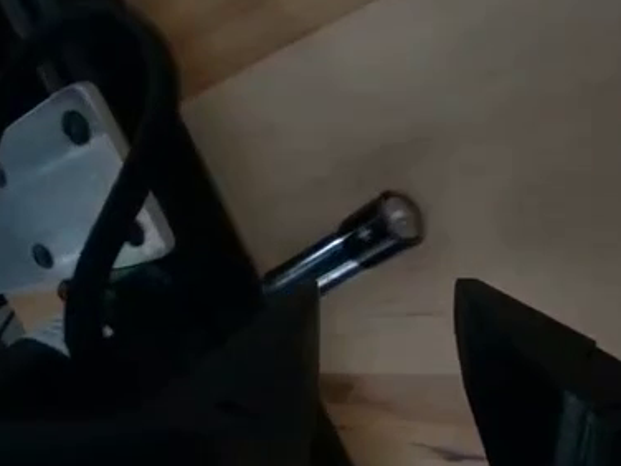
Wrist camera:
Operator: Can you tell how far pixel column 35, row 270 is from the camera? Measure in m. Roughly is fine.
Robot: The depth is 0.19 meters.
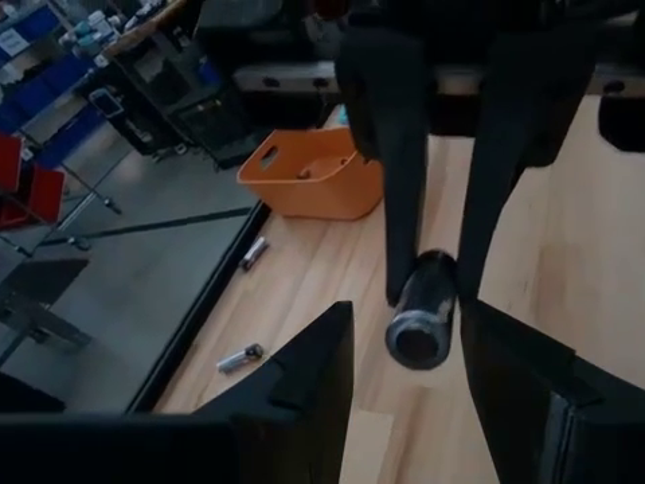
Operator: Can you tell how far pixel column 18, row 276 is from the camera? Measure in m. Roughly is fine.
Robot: The depth is 3.99 meters.
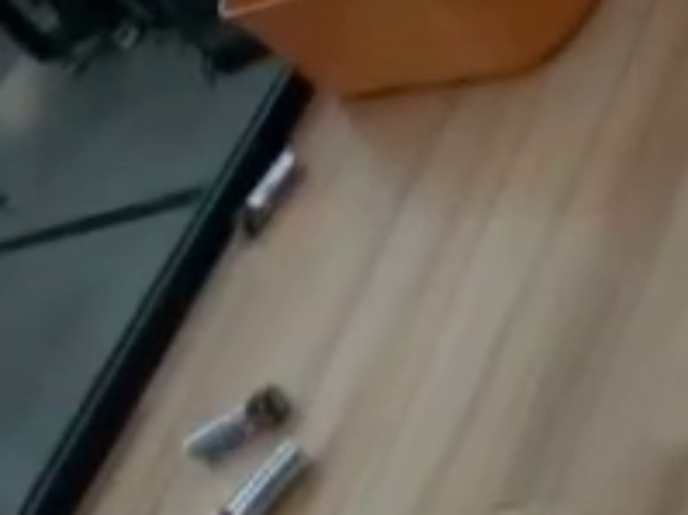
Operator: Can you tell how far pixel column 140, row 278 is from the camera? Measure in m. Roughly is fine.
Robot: The depth is 2.81 meters.
